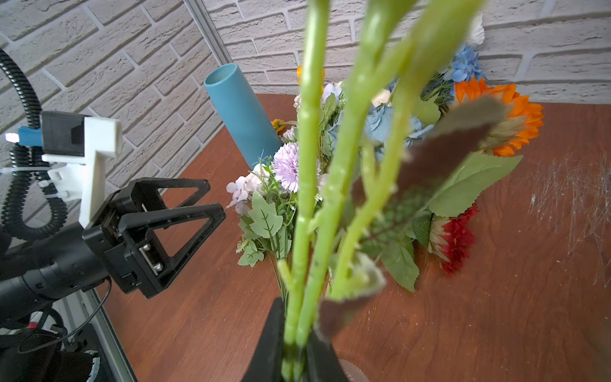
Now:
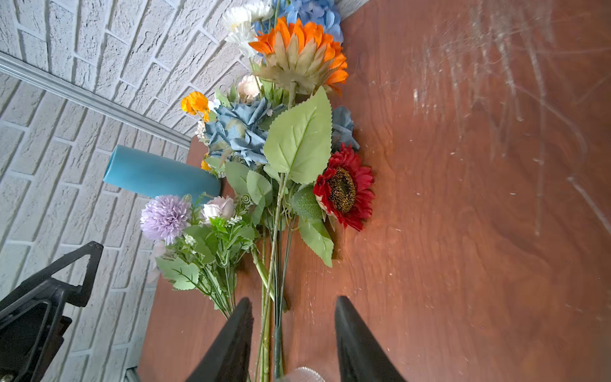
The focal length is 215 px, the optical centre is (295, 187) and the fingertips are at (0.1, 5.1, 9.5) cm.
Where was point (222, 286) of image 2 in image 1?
[287, 252]
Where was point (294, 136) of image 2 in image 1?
[458, 175]
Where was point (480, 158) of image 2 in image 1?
[583, 277]
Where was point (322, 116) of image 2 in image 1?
[494, 174]
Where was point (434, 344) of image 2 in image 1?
out of view
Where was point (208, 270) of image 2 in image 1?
[286, 230]
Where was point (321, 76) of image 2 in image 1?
[498, 143]
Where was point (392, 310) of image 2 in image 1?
[464, 355]
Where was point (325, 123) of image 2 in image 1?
[488, 179]
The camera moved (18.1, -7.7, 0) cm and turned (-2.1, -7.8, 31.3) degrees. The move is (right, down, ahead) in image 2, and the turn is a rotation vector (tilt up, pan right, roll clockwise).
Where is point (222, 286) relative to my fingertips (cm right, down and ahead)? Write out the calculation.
Match in image 1: (287, 252)
Lens distortion: small
Without the rotation = (287, 252) rotated by (2.1, 7.8, -31.3) degrees = (348, 232)
Parallax in x = 348 - 222 = 126 px
Pixels from centre = 348 - 295 = 53 px
Depth = (focal length * move right - pixels from centre * move ahead) / parallax = (215 * 18.1 - 53 * 0) / 126 = (3891.5 - 0) / 126 = 3891.5 / 126 = 30.9 cm
Right of the camera ~ -10.4 cm
Down from the camera ~ 13.4 cm
From the fingertips = (right, down, depth) - fingertips = (-10.4, 13.4, 30.9) - (0.1, 5.1, 9.5) = (-10.5, 8.3, 21.4) cm
Would the fingertips close on that exact spot? no
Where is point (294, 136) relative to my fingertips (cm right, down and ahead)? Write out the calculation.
Match in image 1: (458, 175)
Lens distortion: small
Without the rotation = (458, 175) rotated by (2.1, 7.8, -31.3) degrees = (473, 63)
Parallax in x = 473 - 294 = 179 px
Pixels from centre = 473 - 295 = 178 px
Depth = (focal length * move right - pixels from centre * move ahead) / parallax = (215 * 18.1 - 178 * 0) / 179 = (3891.5 - 0) / 179 = 3891.5 / 179 = 21.7 cm
Right of the camera ~ 0.0 cm
Down from the camera ~ -4.8 cm
From the fingertips = (right, down, depth) - fingertips = (0.0, -4.8, 21.7) - (0.1, 5.1, 9.5) = (-0.1, -9.9, 12.2) cm
Would the fingertips close on that exact spot? no
